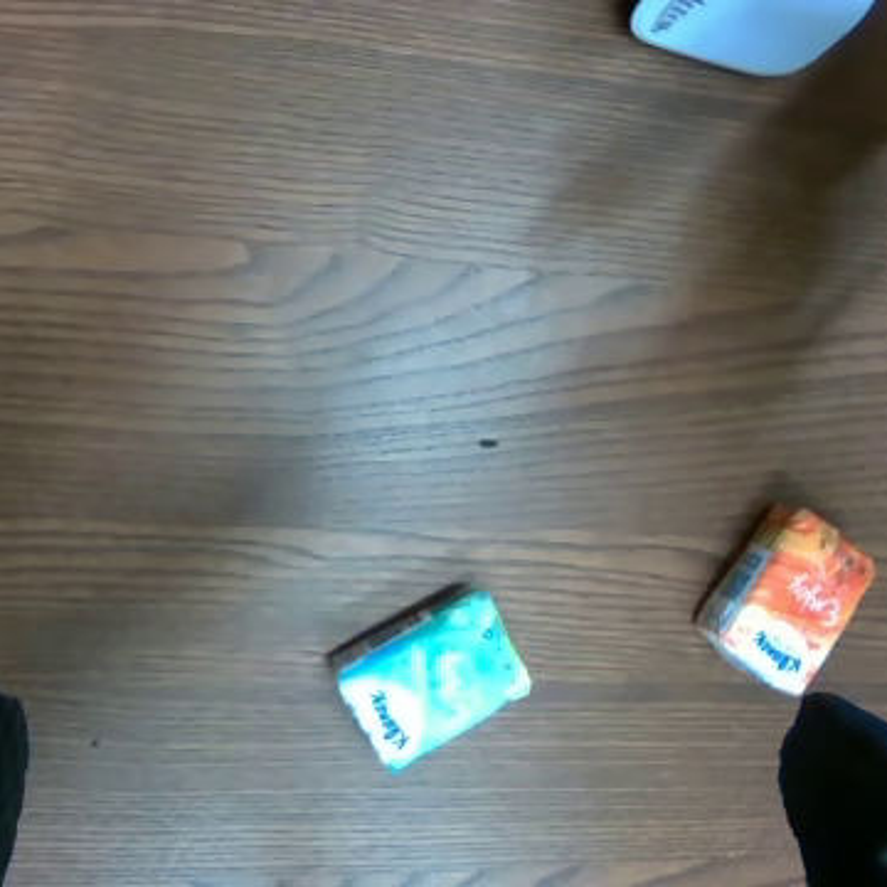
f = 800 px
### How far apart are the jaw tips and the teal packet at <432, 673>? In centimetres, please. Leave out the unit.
25.5

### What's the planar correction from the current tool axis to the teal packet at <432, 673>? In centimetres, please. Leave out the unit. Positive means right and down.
(1.5, 16.5)

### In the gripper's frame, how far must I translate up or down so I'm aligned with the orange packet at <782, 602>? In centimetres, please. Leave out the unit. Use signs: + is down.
15.4

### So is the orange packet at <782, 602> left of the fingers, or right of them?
right

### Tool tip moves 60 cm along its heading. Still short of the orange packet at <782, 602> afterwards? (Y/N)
N

